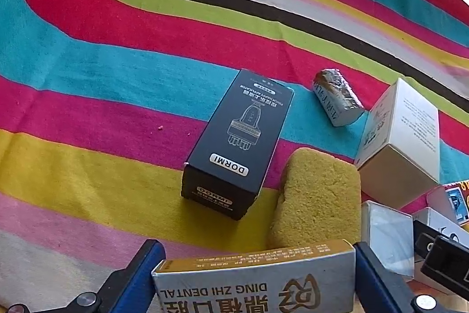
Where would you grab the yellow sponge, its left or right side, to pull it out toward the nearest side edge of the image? Right
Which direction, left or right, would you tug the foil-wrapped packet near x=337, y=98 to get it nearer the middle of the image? Left
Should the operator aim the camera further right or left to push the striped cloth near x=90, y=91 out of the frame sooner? Right
